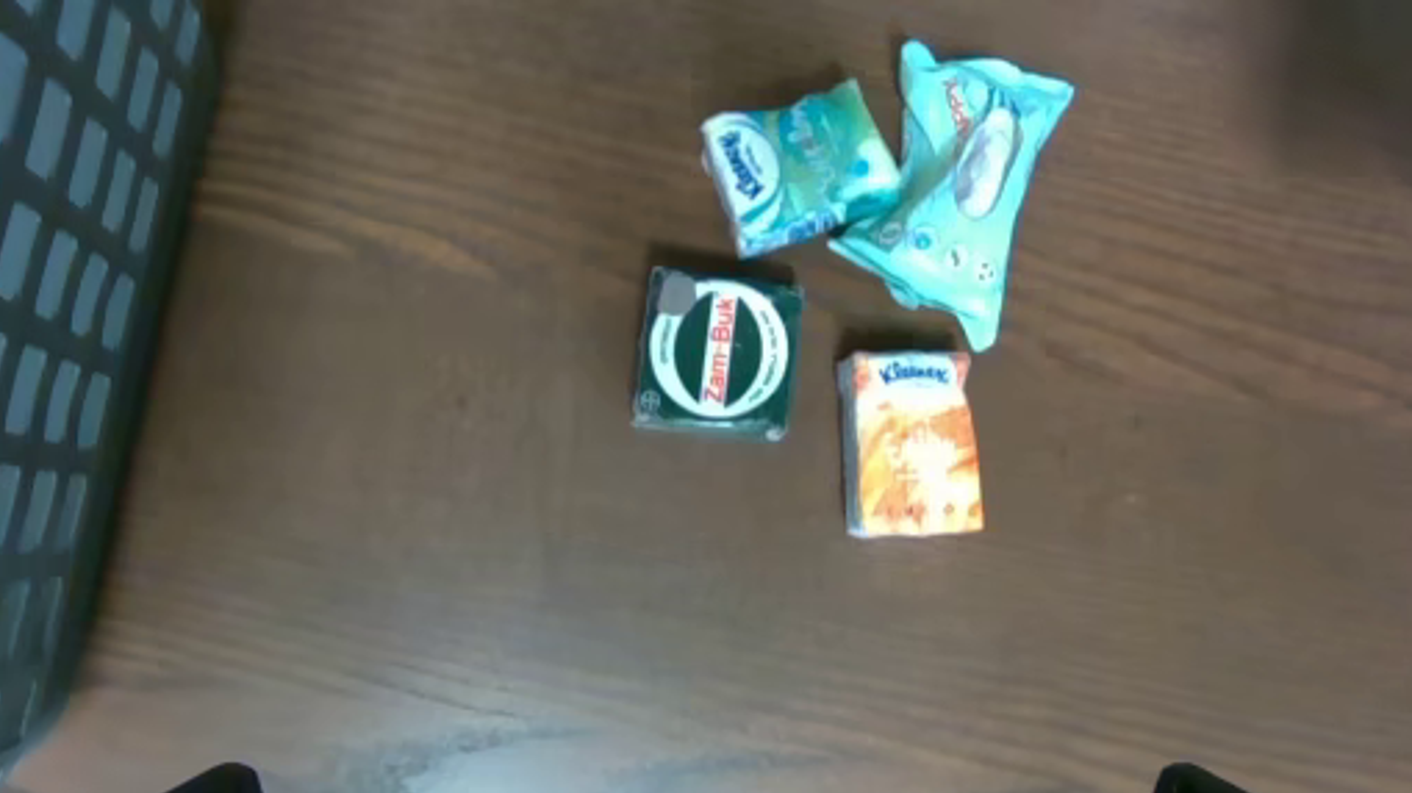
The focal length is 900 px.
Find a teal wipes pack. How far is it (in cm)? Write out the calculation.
Location: (983, 109)
Edges: (908, 307), (991, 59)
Apparent span = √((991 − 908)² + (307 − 59)²) = 262 px
Physical span ≈ 11.2 cm
Depth = focal length × physical span / apparent span = 900 × 11.2 / 262 = 38.5 cm
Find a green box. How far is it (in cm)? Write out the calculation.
Location: (725, 320)
Edges: (642, 346), (794, 364)
Apparent span = √((794 − 642)² + (364 − 346)²) = 153 px
Physical span ≈ 6.1 cm
Depth = focal length × physical span / apparent span = 900 × 6.1 / 153 = 35.9 cm
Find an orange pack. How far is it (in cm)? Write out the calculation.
Location: (908, 425)
Edges: (905, 353), (916, 533)
Apparent span = √((916 − 905)² + (533 − 353)²) = 180 px
Physical span ≈ 7.2 cm
Depth = focal length × physical span / apparent span = 900 × 7.2 / 180 = 36.0 cm
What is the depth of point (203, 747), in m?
0.357
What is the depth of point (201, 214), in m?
0.369
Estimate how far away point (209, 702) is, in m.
0.358
